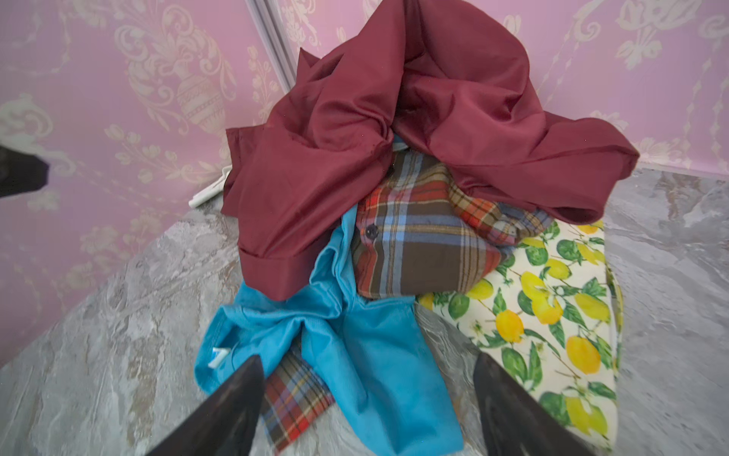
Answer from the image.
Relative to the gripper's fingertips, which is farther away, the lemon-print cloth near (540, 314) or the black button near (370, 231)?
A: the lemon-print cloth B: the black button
A
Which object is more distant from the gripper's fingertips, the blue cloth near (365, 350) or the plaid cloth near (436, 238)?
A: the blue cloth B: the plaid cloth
A
